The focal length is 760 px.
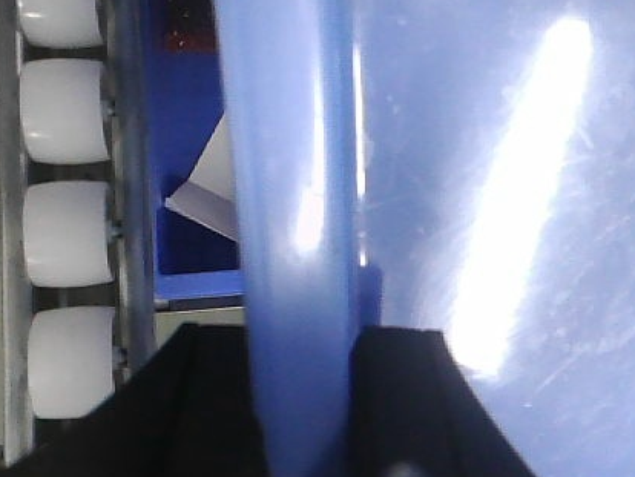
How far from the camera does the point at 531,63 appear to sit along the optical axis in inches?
5.47

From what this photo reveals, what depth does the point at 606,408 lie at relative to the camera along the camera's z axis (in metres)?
0.159

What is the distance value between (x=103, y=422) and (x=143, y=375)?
0.043ft

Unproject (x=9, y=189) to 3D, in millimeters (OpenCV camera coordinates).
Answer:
(-97, -16, 238)

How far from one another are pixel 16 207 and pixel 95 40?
0.193 feet

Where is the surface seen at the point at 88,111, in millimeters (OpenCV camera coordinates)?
(-72, -40, 234)

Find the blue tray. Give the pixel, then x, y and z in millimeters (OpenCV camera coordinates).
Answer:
(557, 190), at (46, -9, 146)

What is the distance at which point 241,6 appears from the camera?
0.088 meters

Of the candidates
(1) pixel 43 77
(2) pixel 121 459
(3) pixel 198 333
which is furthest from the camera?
(1) pixel 43 77

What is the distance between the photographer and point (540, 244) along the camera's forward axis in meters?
0.149

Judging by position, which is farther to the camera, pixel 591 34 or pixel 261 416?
pixel 591 34

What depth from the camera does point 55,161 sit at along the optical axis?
237 mm

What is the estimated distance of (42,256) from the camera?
231 mm

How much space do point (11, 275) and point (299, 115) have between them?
0.174 metres

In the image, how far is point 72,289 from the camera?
23.6cm

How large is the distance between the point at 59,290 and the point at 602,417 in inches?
6.30

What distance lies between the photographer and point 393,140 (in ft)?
0.453
